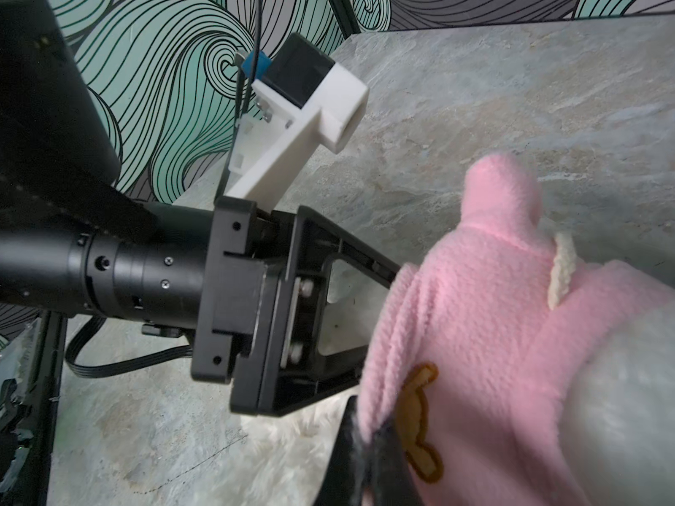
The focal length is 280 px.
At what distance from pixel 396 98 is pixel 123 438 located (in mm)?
470

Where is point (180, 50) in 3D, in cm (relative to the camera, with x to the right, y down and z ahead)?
(-26.7, -32.7, 51.6)

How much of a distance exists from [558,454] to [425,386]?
0.121 feet

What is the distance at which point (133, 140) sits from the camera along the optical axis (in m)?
0.535

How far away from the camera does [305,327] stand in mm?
114

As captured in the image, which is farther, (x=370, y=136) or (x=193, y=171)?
(x=193, y=171)

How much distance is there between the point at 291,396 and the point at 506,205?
10.1cm

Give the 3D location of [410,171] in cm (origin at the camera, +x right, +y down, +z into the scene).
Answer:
(7.8, -8.1, 29.4)

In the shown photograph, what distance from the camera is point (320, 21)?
607mm

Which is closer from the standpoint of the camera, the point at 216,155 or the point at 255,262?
the point at 255,262

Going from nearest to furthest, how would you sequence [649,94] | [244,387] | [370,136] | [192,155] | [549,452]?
1. [549,452]
2. [244,387]
3. [649,94]
4. [370,136]
5. [192,155]

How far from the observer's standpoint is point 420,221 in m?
0.253

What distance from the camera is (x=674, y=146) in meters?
0.176

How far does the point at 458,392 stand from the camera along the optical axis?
84mm

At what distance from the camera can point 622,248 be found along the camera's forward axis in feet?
0.533

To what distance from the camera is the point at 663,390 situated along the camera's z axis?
0.217ft

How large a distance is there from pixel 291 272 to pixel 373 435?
57 mm

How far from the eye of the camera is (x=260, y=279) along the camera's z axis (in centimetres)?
10.6

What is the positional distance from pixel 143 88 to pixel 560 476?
0.665 metres

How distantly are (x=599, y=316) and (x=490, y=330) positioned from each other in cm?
3.1

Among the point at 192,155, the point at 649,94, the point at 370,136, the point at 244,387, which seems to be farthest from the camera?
the point at 192,155

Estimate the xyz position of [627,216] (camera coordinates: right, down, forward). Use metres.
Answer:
(0.192, -0.022, 0.169)

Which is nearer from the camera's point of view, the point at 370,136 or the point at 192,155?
the point at 370,136
